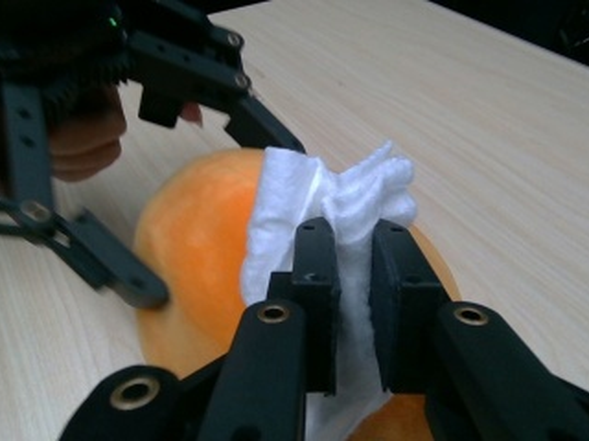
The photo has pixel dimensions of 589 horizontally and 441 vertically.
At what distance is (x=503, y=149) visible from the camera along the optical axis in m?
0.326

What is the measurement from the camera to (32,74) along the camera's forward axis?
139 mm

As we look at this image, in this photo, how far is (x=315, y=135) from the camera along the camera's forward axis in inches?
13.21

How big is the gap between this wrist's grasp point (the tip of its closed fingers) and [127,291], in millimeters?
70

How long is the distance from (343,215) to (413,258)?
0.090 ft

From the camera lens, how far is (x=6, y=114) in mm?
129

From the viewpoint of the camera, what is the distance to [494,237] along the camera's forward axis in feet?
0.857

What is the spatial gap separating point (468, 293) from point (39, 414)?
0.229 meters

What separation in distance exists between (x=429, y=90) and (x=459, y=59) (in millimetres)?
86

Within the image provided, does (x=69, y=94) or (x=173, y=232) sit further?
(x=69, y=94)

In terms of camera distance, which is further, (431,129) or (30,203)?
(431,129)

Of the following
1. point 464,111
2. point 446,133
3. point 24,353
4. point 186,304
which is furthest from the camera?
point 464,111

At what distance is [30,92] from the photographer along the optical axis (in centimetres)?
13.5

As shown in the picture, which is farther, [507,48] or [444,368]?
[507,48]

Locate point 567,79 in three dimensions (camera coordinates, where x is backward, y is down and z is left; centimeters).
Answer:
(-41.0, -14.9, -28.9)

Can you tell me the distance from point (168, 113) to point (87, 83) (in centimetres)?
4.3

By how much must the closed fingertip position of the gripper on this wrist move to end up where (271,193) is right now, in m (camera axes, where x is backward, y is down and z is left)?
(0.000, -0.014, 0.019)

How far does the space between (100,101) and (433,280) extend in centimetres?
16.8

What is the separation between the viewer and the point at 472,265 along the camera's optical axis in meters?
0.246

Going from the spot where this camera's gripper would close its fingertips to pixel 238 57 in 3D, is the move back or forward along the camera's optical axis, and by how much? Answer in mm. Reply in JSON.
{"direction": "forward", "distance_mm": 72}

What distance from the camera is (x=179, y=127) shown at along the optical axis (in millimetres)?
342

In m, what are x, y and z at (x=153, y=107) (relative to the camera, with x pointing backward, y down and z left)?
(-0.193, -0.054, 0.067)

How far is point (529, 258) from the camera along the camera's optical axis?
25.0 centimetres

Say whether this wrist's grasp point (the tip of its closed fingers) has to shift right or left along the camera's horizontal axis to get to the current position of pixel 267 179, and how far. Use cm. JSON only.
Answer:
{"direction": "left", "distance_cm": 2.0}

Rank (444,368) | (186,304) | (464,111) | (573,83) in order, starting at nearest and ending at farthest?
1. (444,368)
2. (186,304)
3. (464,111)
4. (573,83)

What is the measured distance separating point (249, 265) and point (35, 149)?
82 mm

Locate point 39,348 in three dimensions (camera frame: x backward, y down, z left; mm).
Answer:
(-209, 66, 131)
